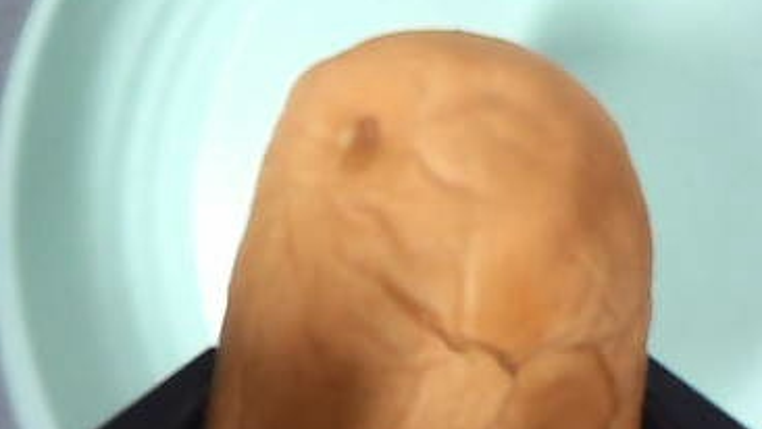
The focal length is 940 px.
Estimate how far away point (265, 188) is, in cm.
10.8
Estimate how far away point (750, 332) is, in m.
0.183
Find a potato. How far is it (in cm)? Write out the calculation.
Location: (432, 363)
Endpoints: (223, 334), (644, 366)
Apparent size = √((644 − 223)² + (366 − 334)²) = 422 px
Actual size ≈ 4.6 cm
Depth = focal length × actual size ÷ apparent size = 940 × 4.6 ÷ 422 = 10.2 cm
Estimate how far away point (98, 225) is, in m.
0.192
